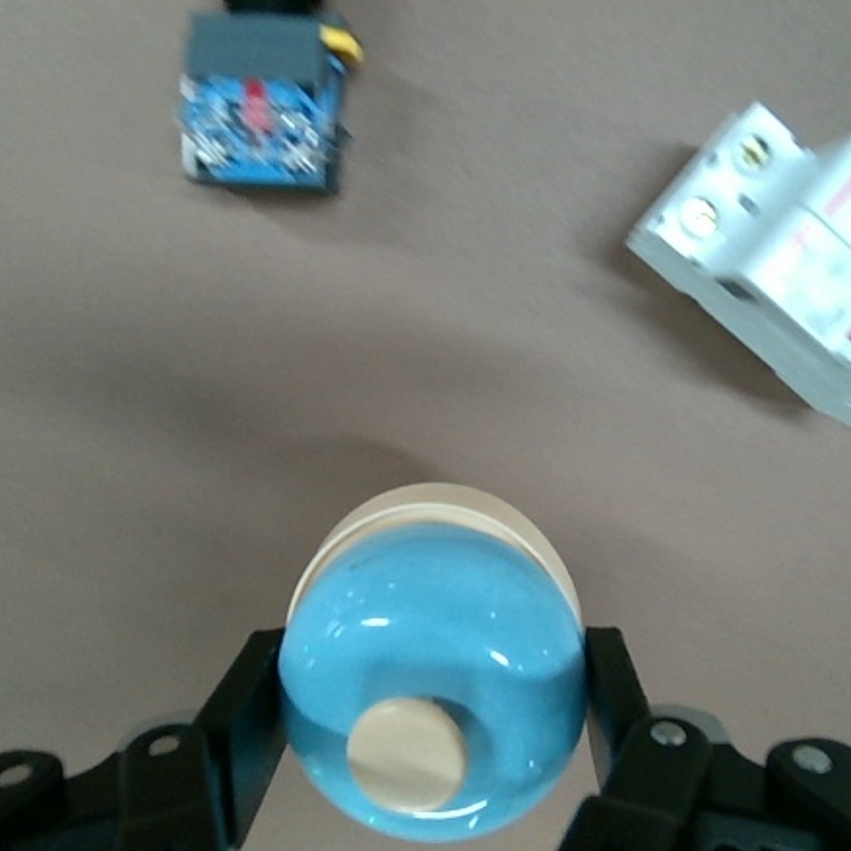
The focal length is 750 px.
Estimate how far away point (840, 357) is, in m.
0.15
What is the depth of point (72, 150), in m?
0.20
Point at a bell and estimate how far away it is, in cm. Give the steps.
Position in the image: (441, 619)
Edge pixels: (280, 662), (584, 662)
Span in the image = 584 - 280 = 304 px
Real span ≈ 5.4 cm
Depth = focal length * real span / span in the image = 750 * 5.4 / 304 = 13.3 cm
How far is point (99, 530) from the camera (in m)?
0.22
